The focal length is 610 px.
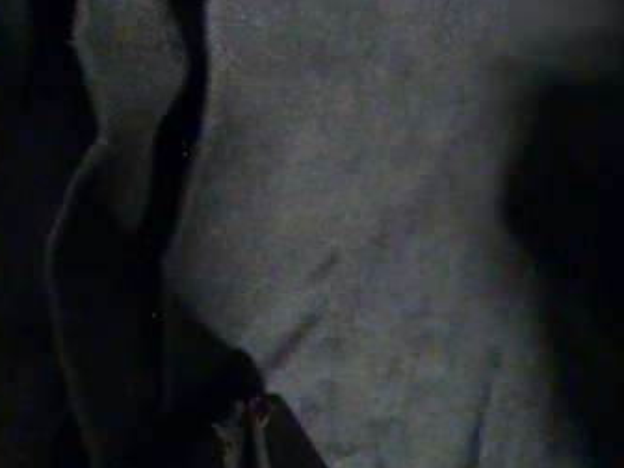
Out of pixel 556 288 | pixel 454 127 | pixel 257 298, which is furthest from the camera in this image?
pixel 556 288

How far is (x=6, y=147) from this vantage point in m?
0.070

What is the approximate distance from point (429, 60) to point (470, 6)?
0.057ft

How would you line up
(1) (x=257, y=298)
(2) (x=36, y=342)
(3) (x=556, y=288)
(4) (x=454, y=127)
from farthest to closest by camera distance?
1. (3) (x=556, y=288)
2. (4) (x=454, y=127)
3. (1) (x=257, y=298)
4. (2) (x=36, y=342)

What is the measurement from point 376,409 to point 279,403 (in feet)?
0.124

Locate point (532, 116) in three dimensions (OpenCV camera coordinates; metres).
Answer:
(0.051, -0.028, 0.148)

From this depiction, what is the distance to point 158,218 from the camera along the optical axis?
0.286ft

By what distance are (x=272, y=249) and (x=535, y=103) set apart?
8.4 centimetres

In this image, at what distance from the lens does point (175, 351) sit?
0.090 meters

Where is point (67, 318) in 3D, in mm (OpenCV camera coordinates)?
(-33, 11, 78)

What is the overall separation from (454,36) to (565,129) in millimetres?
48

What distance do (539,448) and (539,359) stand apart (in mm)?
21

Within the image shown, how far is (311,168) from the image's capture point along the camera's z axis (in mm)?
105

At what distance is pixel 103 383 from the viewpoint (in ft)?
0.268

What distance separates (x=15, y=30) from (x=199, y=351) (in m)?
0.053

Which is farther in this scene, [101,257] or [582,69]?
[582,69]

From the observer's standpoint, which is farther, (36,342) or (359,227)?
(359,227)

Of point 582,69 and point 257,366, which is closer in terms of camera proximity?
point 257,366

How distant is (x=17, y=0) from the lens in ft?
0.226

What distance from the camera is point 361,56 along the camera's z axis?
110 millimetres

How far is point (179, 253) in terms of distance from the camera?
0.090 m

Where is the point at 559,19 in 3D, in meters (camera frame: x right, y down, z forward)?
(0.060, -0.053, 0.152)

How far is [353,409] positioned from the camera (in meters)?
0.118
